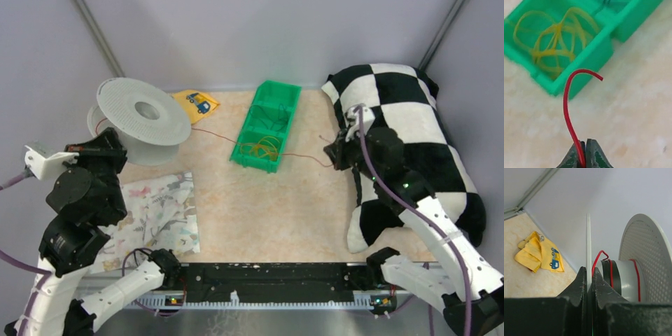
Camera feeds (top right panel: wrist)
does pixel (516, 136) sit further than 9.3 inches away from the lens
Yep.

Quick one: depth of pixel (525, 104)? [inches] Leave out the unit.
17.8

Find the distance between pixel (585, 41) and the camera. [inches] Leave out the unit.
18.1

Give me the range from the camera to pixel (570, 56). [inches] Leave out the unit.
17.9

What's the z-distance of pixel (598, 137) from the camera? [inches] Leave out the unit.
16.1

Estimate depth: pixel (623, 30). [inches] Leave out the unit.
16.6

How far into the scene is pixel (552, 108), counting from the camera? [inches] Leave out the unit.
17.3

